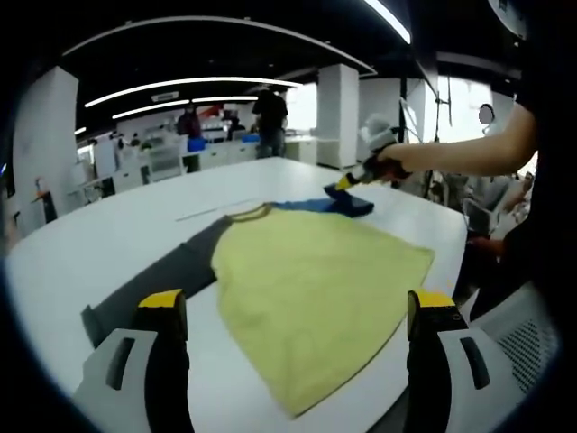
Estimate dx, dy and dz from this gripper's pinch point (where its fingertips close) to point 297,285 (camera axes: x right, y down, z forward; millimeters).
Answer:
(4, 57, 142)

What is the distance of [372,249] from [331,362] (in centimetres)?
23.5

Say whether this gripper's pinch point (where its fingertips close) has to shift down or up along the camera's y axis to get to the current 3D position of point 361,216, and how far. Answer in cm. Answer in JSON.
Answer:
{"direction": "up", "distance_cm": 4.1}

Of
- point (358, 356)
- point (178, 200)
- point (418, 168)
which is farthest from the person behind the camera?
point (178, 200)

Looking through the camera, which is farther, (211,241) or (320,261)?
(211,241)

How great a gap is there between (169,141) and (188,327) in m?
2.362

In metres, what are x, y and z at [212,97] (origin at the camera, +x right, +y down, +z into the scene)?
(-2.710, -3.671, 4.924)

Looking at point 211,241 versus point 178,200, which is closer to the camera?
point 211,241

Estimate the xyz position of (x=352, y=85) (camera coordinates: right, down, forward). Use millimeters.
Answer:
(1399, -3155, 3858)

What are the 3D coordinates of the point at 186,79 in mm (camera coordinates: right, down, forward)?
(-2799, -3350, 3371)

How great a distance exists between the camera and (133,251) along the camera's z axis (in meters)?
0.308

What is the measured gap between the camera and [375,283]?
26.3 cm

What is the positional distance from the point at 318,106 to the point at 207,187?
176.80 inches

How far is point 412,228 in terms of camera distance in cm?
41.1

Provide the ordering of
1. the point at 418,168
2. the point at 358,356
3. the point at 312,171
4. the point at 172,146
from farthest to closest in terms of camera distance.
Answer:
the point at 172,146 → the point at 312,171 → the point at 418,168 → the point at 358,356

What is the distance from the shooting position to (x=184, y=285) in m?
0.248

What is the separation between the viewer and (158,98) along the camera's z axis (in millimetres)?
4053

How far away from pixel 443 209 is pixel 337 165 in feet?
12.976

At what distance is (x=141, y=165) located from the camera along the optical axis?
5.288ft

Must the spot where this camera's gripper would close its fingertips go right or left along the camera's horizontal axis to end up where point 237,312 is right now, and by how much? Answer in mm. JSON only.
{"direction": "left", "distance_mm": 75}

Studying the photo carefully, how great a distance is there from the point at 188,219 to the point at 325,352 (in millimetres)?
446

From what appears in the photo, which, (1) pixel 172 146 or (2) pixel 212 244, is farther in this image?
(1) pixel 172 146

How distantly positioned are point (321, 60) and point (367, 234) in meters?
4.872

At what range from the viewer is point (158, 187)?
2.463 feet

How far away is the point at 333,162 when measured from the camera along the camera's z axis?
4315mm

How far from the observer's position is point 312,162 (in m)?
3.346

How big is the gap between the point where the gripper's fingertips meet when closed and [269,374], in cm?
12.2
